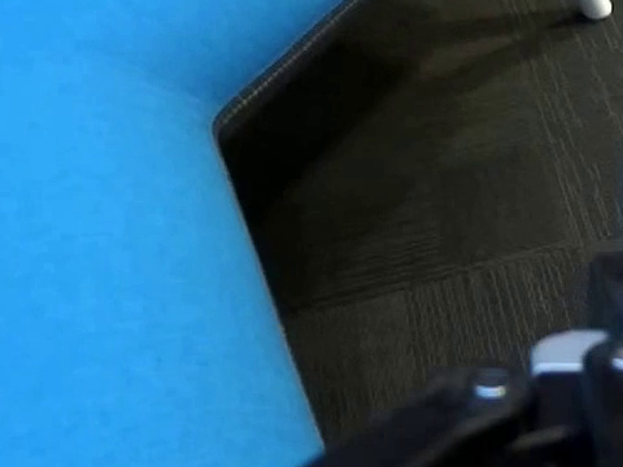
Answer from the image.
### distance camera the point at 493,252
Measure in cm. Reply in plain English.
The point at 493,252 sits about 108.1 cm away.

### Of the point at 422,344 and the point at 597,23, which is a longer way from the camera? Reply in plain English.
The point at 597,23 is the more distant one.

### Is the separation between the point at 336,23 and the camera under 190 cm? Yes or no?
Yes

### Measure the straight-line distance from the point at 597,23 to the point at 338,249. Measure in cm. Reply in plain English.
I'd say 48.4 cm.

### Which of the point at 461,387 and the point at 615,274 is at the front, depth-wise? Reply in plain English.
The point at 461,387 is nearer.

